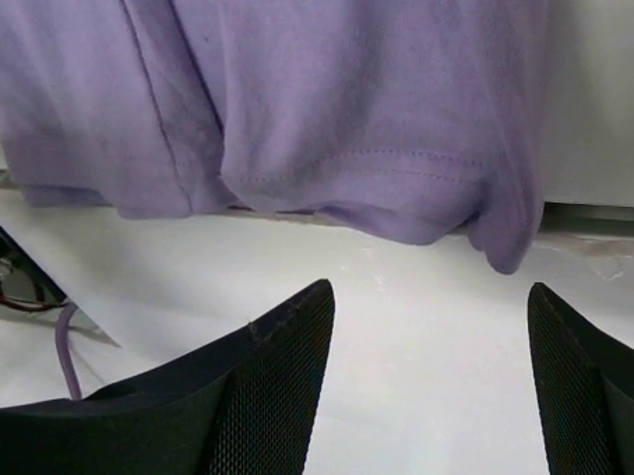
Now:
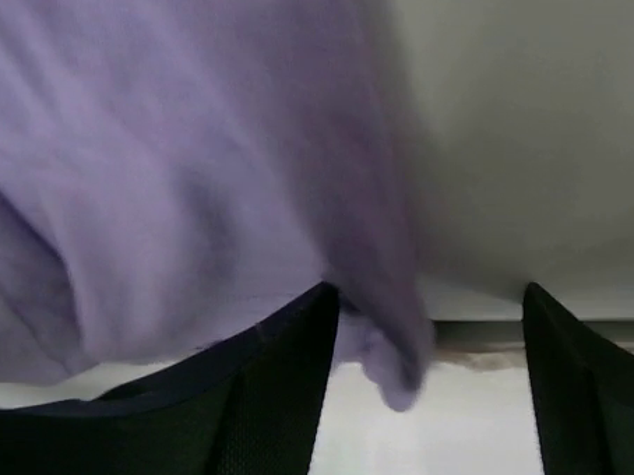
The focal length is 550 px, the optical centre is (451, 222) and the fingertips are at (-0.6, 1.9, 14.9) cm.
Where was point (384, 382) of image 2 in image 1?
[489, 248]
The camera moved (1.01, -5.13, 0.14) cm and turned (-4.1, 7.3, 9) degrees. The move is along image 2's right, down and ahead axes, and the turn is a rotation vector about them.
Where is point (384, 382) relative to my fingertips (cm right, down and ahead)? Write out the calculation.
Match in image 1: (489, 248)
Lens distortion: small
Corrected for the turn = (489, 248) rotated by (4.1, -7.3, -9) degrees = (420, 208)
Shift in y = 208 - 382 = -174 px
Pixels from centre = 208 - 222 = -14 px
Depth = (focal length * move down - pixels from centre * move ahead) / shift = (550 * (-5.13) - (-14) * 0.14) / (-174) = (-2821.5 - (-1.96)) / (-174) = -2819.54 / (-174) = 16.2 cm
Right of the camera = (x - centre x) * depth / focal length = (384 - 451) * 16.2 / 550 = -2.0 cm
Down from the camera = (y - centre y) * depth / focal length = (382 - 222) * 16.2 / 550 = 4.7 cm
Offset = (right, down, depth) - fingertips = (-2.0, 4.7, 16.2) - (-0.6, 1.9, 14.9) = (-1.4, 2.8, 1.3) cm
If I closed now, would that point be between the fingertips? no
